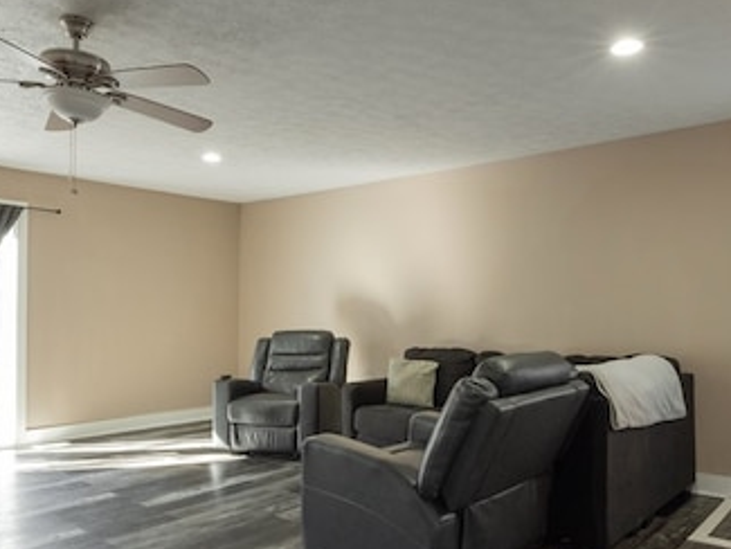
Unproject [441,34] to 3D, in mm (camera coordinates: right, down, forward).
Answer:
(353, -1083, 2856)

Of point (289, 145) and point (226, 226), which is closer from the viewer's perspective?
point (289, 145)

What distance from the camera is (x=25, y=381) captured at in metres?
5.53

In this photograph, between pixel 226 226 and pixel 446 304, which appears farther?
pixel 226 226

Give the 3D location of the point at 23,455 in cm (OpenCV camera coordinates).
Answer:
(-281, 150, 509)

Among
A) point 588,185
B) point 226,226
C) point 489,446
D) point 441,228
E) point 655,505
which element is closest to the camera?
point 489,446

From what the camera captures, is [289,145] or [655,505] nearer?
[655,505]

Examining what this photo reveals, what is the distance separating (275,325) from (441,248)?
2.38 m

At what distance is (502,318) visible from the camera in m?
5.02

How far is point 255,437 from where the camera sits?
5075mm

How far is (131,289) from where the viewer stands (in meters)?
6.34

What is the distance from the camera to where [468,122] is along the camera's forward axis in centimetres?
413

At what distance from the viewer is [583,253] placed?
4.59 meters

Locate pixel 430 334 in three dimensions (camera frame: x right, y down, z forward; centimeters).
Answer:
(60, 55, 552)

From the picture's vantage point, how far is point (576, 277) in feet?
15.1

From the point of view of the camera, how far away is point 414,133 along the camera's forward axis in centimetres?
441

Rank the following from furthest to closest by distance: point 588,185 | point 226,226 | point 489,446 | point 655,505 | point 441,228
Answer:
point 226,226, point 441,228, point 588,185, point 655,505, point 489,446

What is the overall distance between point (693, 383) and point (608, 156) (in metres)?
1.71

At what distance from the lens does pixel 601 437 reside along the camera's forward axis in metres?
2.95

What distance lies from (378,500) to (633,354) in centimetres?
262

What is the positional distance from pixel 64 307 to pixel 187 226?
1570 mm

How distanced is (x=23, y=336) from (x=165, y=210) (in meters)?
1.88

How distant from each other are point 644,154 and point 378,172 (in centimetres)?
222
